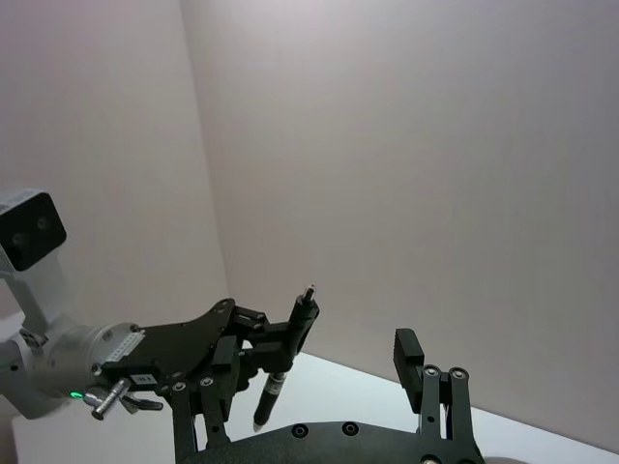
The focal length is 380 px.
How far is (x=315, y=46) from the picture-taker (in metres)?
0.61

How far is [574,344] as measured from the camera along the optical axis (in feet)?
1.43

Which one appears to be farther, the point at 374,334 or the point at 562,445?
the point at 374,334

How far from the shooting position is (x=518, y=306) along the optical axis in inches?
18.54

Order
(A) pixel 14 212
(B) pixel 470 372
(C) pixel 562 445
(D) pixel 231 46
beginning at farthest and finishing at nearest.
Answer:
(D) pixel 231 46 → (B) pixel 470 372 → (C) pixel 562 445 → (A) pixel 14 212

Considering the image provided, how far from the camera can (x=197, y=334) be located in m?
0.27

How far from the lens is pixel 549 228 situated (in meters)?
0.43

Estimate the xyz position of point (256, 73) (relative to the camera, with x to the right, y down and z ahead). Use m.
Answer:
(-0.096, -0.300, 0.717)

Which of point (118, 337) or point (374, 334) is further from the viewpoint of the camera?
point (374, 334)

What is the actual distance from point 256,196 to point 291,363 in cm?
60.2

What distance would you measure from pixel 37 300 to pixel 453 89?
48.0 cm

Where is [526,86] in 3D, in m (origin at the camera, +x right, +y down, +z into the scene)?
(0.241, -0.161, 0.415)

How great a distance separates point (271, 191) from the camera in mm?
769

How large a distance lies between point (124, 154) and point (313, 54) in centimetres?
39.1

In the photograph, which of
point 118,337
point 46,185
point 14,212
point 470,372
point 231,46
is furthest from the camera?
point 231,46

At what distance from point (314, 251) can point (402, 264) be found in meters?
0.19

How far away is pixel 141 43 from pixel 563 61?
2.242 ft

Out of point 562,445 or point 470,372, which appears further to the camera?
point 470,372

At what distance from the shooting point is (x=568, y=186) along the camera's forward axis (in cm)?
40.7

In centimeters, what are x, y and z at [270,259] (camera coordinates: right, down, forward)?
(-8.1, 5.9, 82.4)

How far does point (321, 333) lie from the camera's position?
2.467ft

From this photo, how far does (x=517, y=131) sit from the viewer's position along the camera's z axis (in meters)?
0.43

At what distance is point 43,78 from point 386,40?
537 millimetres
